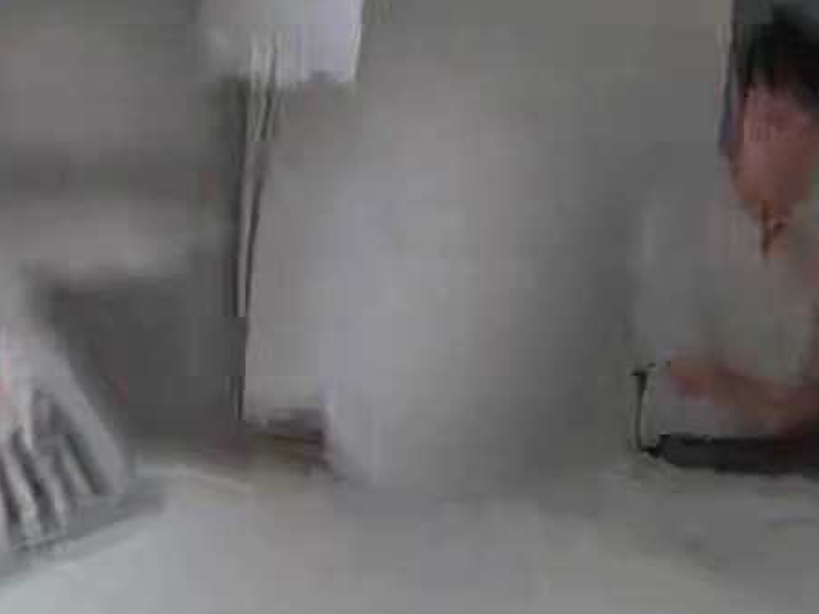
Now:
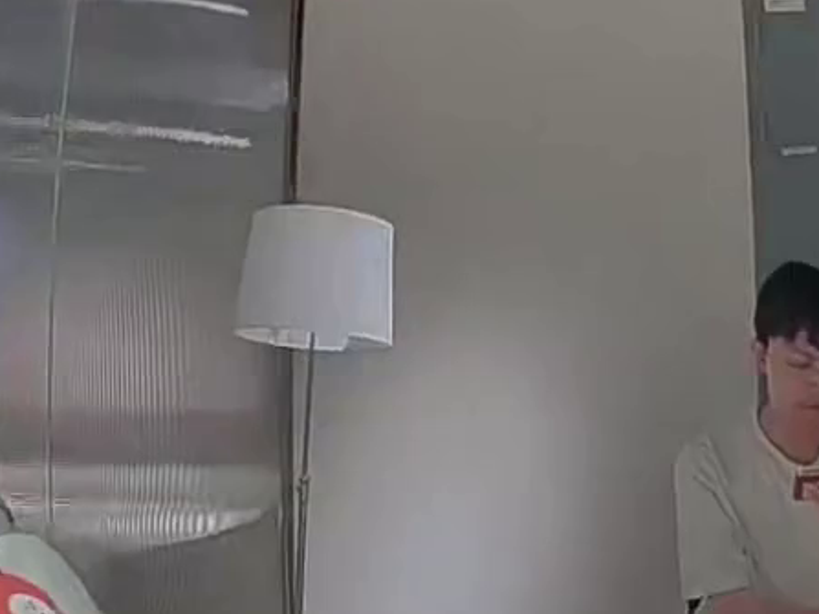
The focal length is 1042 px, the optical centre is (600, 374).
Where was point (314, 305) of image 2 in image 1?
[277, 35]
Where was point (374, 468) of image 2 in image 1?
[327, 201]
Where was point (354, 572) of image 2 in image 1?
[300, 306]
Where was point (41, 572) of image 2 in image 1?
out of view
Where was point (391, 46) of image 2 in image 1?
out of view
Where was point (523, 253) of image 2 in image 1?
out of view
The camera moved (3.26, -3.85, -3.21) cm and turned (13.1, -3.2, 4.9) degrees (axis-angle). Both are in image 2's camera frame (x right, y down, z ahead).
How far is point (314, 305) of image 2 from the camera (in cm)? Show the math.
Match in image 1: (277, 35)
Lens distortion: too large to triangulate
Depth ≈ 225.2 cm
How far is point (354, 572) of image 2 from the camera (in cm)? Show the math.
Match in image 1: (300, 306)
Lens distortion: too large to triangulate
Depth ≈ 294.7 cm
